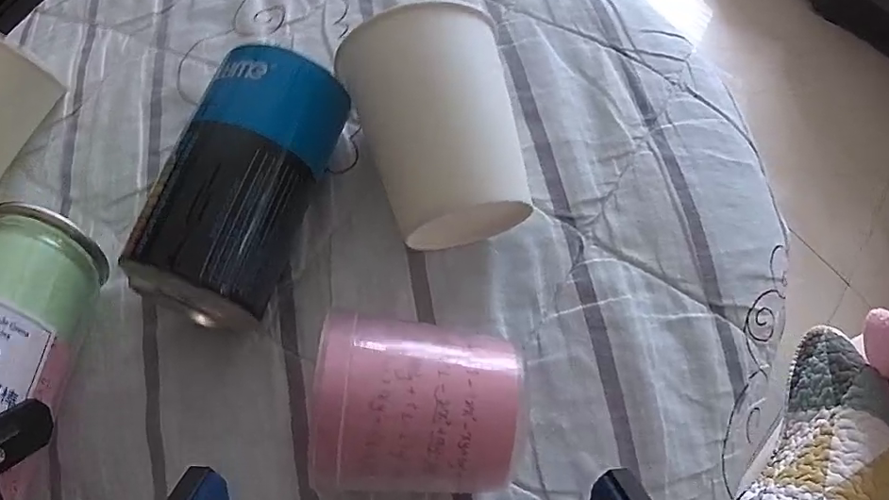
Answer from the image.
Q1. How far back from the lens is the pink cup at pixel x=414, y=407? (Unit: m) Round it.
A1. 0.18 meters

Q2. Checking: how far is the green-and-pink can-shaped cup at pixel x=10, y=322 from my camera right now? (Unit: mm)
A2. 188 millimeters

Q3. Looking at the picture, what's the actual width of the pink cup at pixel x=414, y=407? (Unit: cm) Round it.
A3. 7 centimeters

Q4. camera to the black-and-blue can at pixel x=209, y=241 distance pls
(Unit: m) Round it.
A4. 0.21 meters

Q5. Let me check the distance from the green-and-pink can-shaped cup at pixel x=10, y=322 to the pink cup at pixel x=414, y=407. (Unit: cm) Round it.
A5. 16 centimeters

